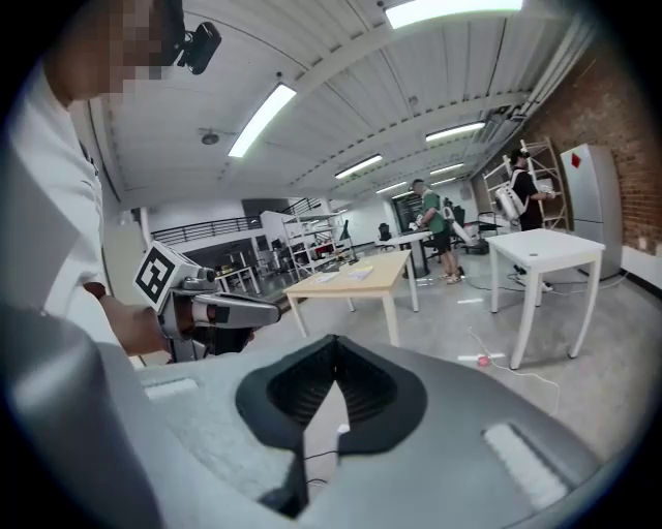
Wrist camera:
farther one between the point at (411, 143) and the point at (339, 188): the point at (339, 188)
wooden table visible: yes
